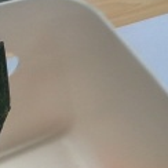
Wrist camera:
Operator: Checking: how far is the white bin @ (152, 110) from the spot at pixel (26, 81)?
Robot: 11 cm
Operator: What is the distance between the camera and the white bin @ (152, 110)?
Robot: 16 cm
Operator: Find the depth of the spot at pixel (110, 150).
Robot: 23 cm
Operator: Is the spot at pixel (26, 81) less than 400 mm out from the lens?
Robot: Yes
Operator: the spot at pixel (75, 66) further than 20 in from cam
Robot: No
